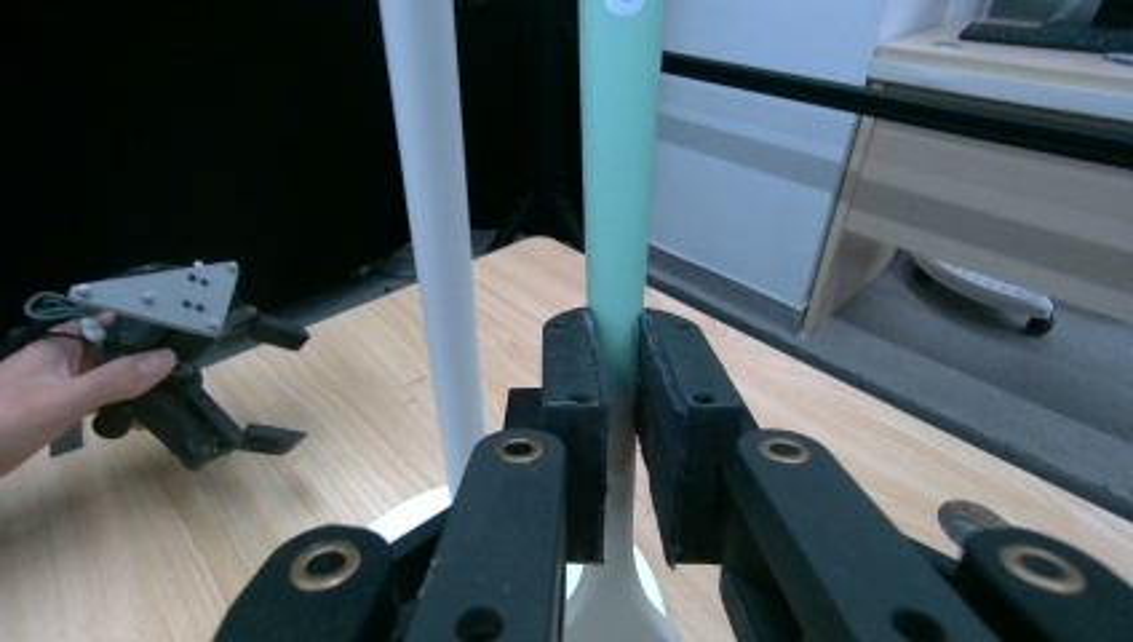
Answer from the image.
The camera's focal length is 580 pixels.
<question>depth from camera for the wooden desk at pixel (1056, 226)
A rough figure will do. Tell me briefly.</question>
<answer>Somewhere near 114 centimeters.</answer>
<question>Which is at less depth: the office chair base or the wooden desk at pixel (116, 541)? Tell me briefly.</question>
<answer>The closer one is the wooden desk.</answer>
